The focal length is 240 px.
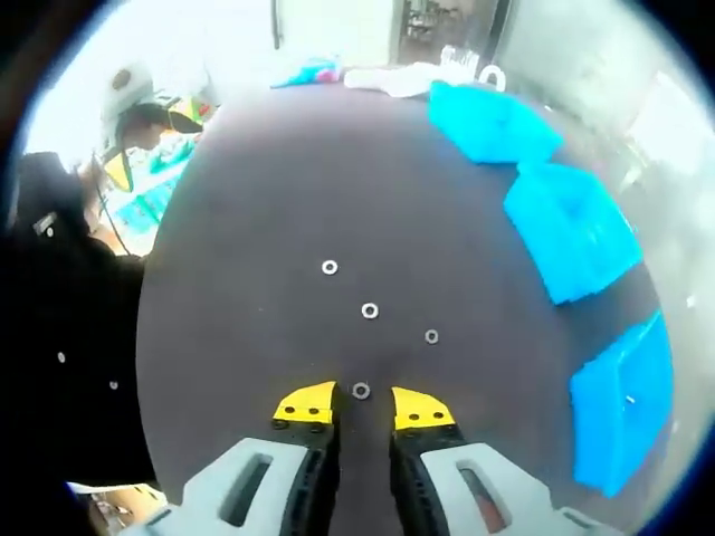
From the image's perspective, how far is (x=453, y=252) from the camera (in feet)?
0.547

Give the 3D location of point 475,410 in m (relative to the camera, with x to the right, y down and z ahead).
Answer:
(0.065, 0.083, 0.119)

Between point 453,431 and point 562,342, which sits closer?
point 453,431

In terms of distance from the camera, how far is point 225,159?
21.2 centimetres

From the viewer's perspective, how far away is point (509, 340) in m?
0.139

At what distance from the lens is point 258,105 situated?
279 millimetres

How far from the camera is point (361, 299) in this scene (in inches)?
5.84

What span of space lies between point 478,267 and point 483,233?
0.111 feet

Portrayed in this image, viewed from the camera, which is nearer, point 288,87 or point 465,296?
point 465,296

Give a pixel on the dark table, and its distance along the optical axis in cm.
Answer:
(246,225), 17.1 cm

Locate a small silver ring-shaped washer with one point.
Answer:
[360, 390]

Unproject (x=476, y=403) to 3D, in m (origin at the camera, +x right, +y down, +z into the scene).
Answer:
(0.066, 0.079, 0.121)

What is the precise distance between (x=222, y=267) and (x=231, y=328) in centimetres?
4.9

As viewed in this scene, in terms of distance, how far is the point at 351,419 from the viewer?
116 millimetres

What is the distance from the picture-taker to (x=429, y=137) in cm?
23.6

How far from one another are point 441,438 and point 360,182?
0.191 m

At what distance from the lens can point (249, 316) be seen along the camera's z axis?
13.9 centimetres

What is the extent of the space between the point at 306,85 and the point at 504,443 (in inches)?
21.17

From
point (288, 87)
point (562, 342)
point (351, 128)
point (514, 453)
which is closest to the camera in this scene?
point (514, 453)
